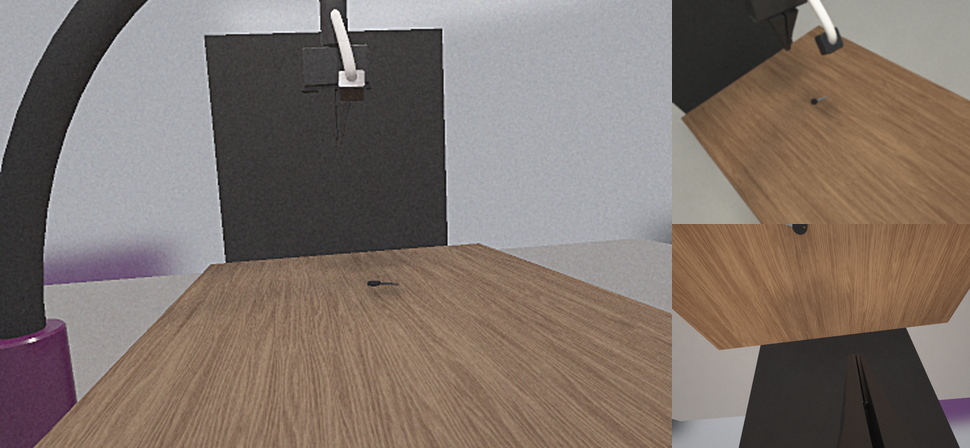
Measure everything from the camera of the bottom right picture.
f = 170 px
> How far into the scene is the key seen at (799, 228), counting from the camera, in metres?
0.249 m
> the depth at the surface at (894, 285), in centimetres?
33.8 cm
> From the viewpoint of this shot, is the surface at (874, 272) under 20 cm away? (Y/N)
N
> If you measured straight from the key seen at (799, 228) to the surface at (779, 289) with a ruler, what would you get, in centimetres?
11.8 cm
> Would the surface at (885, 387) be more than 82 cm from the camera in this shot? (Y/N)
N
